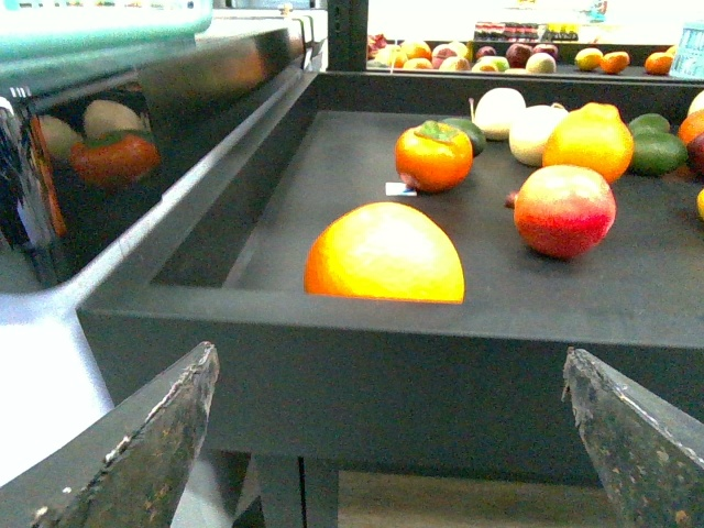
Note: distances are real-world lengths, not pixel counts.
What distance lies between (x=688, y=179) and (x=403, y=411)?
1.848 feet

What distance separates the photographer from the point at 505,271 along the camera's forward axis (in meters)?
0.350

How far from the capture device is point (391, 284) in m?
0.223

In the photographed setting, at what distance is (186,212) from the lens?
0.275 meters

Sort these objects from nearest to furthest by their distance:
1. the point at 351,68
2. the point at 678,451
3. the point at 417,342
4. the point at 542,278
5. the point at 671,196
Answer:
the point at 678,451 → the point at 417,342 → the point at 542,278 → the point at 671,196 → the point at 351,68

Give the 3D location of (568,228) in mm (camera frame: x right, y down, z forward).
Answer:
(168, -31, 338)

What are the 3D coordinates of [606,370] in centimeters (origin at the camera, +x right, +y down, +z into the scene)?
(5.2, 2.1, 8.8)

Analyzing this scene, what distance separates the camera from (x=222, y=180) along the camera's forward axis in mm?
335

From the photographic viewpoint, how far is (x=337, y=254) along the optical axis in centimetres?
23.6

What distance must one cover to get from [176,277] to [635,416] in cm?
21.2

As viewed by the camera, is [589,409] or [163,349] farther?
[163,349]

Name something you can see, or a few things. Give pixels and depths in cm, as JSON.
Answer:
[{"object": "half-hidden orange", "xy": [385, 252], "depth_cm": 22.9}]

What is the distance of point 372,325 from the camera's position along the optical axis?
0.183 metres

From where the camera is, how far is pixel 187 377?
0.084 metres

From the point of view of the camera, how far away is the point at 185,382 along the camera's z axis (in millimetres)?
83

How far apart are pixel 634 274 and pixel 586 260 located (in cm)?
3.6

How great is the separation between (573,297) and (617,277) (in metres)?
0.054

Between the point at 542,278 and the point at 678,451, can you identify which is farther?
the point at 542,278
